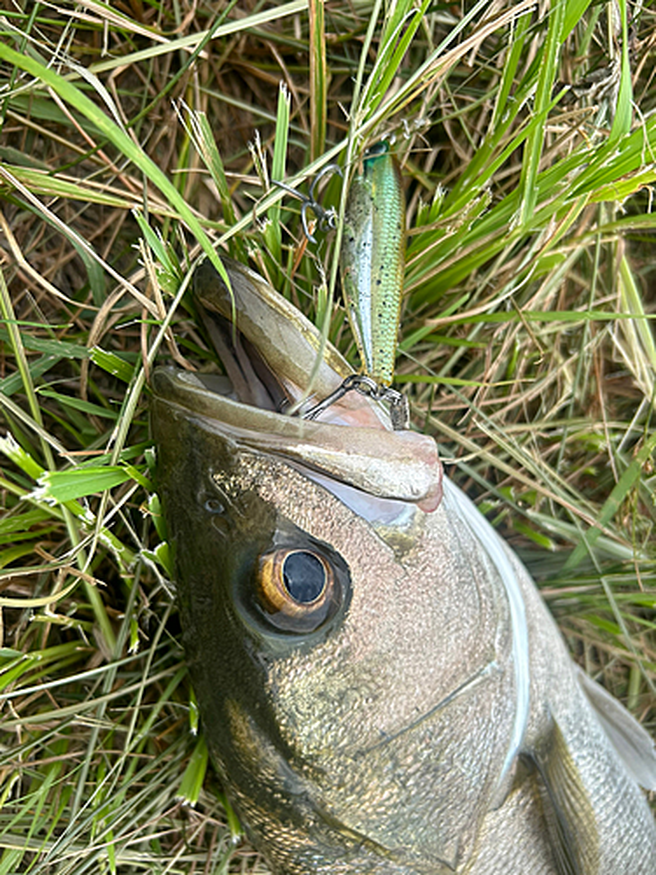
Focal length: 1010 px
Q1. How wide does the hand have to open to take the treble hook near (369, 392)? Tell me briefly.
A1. Around 18 mm across.

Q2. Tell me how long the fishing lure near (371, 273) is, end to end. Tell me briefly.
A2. That's around 92 mm.

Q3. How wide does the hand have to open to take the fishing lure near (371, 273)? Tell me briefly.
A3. About 20 mm across.

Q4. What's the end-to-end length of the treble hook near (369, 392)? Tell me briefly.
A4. I'd put the treble hook near (369, 392) at 33 mm.

